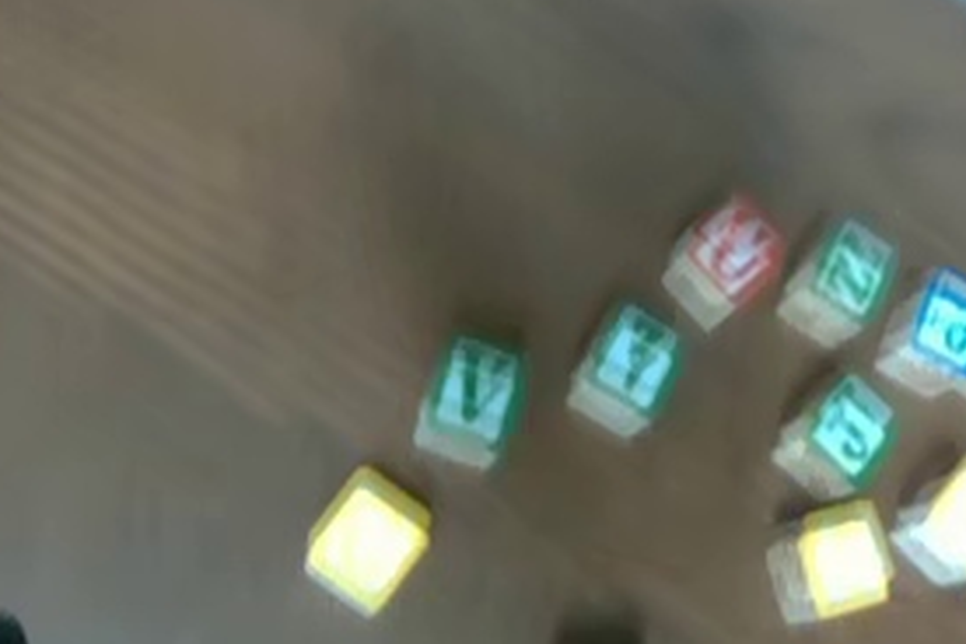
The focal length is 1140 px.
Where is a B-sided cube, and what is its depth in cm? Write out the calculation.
Location: (722, 267)
Endpoints: (694, 225), (752, 295)
Apparent span = sqrt((752 - 694)^2 + (295 - 225)^2) = 91 px
Physical span: about 3.6 cm
Distance from the camera = focal length * physical span / apparent span = 1140 * 3.6 / 91 = 45.1 cm
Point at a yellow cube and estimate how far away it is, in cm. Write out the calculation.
Location: (372, 530)
Endpoints: (330, 591), (402, 492)
Apparent span = sqrt((402 - 330)^2 + (591 - 492)^2) = 122 px
Physical span: about 3.9 cm
Distance from the camera = focal length * physical span / apparent span = 1140 * 3.9 / 122 = 36.4 cm
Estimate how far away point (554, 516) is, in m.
0.42
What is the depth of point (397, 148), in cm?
46.1
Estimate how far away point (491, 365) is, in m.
0.41
